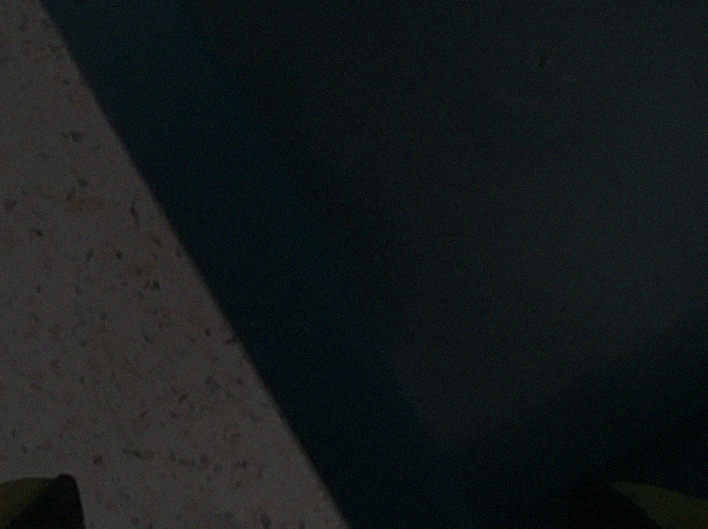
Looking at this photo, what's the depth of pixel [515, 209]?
Approximately 19.0 cm.
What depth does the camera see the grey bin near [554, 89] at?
Approximately 18.5 cm.
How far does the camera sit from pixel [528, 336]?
Approximately 19.5 cm.
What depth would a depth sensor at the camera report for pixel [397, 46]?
Approximately 17.9 cm.
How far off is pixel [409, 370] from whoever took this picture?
Approximately 19.3 cm.
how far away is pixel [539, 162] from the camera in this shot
Approximately 18.8 cm.
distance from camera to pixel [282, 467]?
Approximately 19.3 cm.
